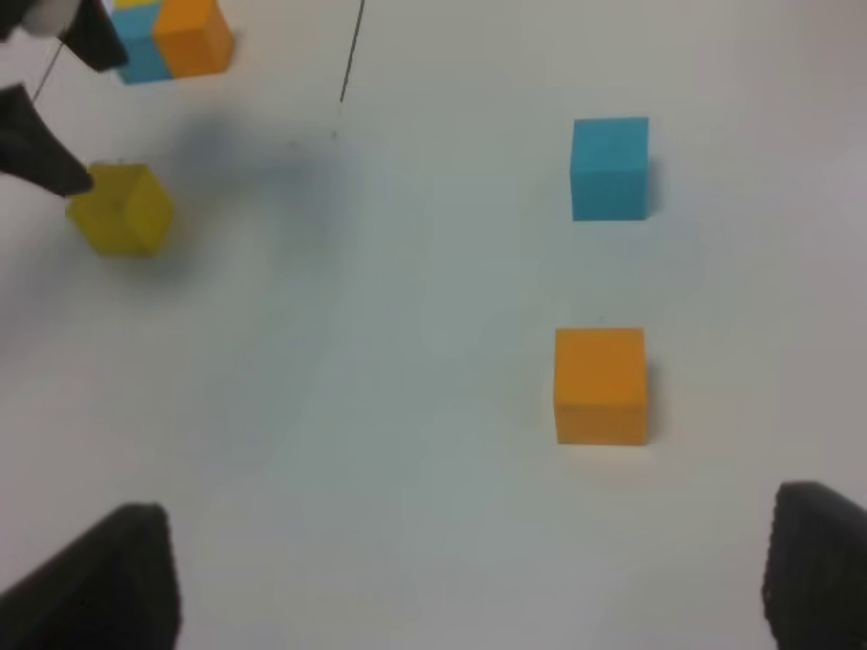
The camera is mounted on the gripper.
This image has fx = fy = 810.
I want to know how far the orange cube at [600, 373] is from the camera. In centimeters, please. Number only.
=> 36
Not the length, the width: how wide is the orange cube at [600, 373] (centimeters)? Number only.
=> 4
Determine the distance from the yellow block at [125, 217] to the orange cube at [600, 373]. In centimeters, please. Number only.
=> 30
distance from camera to the light blue cube at [133, 23] (centimeters)? Number only.
=> 60
